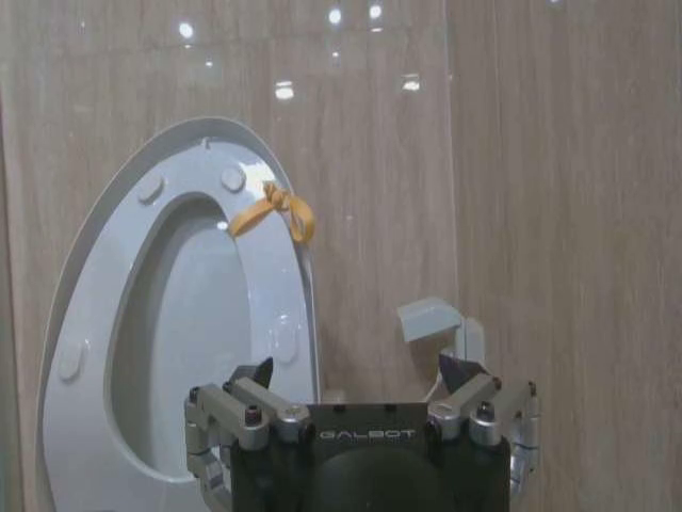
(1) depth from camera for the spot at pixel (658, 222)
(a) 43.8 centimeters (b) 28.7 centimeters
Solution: b
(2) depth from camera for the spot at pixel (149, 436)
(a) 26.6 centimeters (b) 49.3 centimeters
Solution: b
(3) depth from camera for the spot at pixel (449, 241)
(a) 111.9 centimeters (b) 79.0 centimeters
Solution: b
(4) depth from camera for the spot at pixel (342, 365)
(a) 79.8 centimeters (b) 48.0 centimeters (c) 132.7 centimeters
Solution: a
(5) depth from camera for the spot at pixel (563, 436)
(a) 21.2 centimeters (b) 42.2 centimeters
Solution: b
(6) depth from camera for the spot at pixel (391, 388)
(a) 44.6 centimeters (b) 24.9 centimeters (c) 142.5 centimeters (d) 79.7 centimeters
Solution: d
